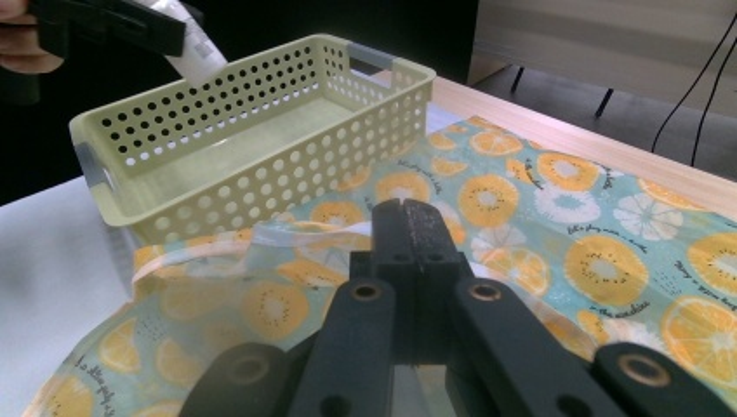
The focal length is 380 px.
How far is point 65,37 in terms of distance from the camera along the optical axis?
23.2 cm

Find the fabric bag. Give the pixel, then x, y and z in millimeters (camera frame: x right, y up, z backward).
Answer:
(557, 235), at (138, -19, -272)

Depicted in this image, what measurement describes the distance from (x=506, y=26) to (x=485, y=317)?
164.5 cm

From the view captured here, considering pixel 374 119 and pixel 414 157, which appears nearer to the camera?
pixel 374 119

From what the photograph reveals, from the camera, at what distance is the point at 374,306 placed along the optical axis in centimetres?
6.8

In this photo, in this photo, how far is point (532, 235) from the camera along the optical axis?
28.0 centimetres

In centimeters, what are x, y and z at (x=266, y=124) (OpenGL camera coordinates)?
(-12.6, 10.7, -47.6)

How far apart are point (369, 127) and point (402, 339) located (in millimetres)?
262

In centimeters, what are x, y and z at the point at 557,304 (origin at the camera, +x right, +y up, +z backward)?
(12.5, -6.3, -24.6)

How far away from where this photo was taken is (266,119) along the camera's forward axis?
479 millimetres

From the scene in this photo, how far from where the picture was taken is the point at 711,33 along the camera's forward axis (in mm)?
1010

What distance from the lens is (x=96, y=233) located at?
0.350 m

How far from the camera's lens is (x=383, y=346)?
58mm

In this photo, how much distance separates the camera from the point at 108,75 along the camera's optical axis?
649 millimetres

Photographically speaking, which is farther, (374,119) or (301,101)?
(301,101)

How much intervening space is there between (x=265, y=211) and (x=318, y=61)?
0.266 meters

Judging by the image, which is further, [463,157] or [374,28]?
[374,28]

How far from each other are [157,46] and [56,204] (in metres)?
0.263
